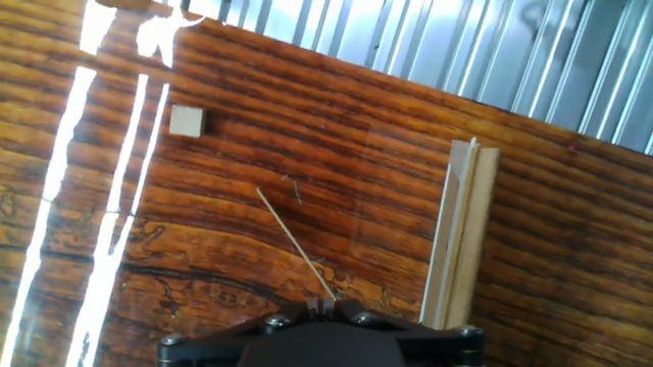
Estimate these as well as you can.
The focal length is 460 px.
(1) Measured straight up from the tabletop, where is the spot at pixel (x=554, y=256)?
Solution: Its height is 0.0 inches.
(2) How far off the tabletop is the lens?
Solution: The camera is at 19.7 inches.
